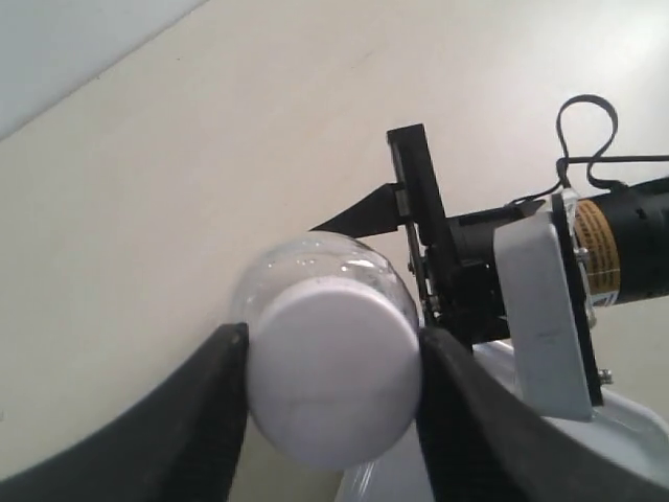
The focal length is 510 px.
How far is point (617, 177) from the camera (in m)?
0.43
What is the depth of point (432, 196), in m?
0.26
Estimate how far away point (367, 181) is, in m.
0.40
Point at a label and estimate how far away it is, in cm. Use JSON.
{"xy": [593, 230], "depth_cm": 23.9}
